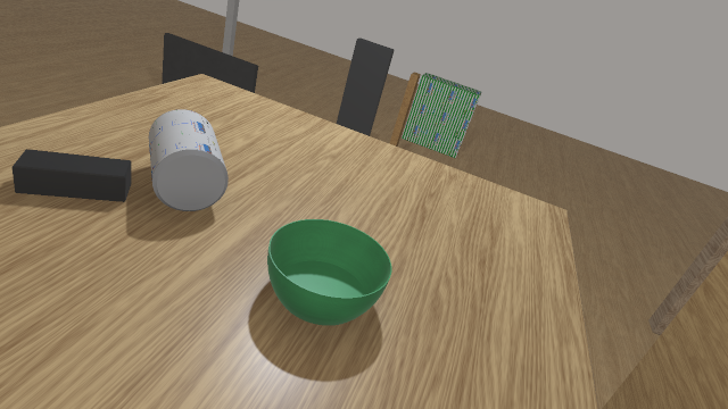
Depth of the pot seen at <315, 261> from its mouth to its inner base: 4.3 centimeters
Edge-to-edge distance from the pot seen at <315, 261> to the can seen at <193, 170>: 9.8 centimeters
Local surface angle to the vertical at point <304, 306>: 14 deg
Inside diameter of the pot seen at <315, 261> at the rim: 11.1 centimeters
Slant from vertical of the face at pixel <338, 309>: 9 deg
